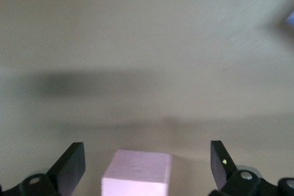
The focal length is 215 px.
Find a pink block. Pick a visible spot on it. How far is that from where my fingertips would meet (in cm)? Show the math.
Where the fingertips would meet: at (148, 144), depth ≈ 16.4 cm
Pink block: at (137, 174), depth ≈ 21.1 cm
Ahead = object depth - fingertip depth = 21.1 - 16.4 = 4.7 cm
Right of the fingertips ≈ -1.4 cm
Down from the fingertips ≈ 4.7 cm
Total distance = √(ahead² + right² + down²) = √(4.7² + (-1.4)² + 4.7²) = 6.8 cm
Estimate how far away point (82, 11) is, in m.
0.250
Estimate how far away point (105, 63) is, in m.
0.253
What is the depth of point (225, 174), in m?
0.115
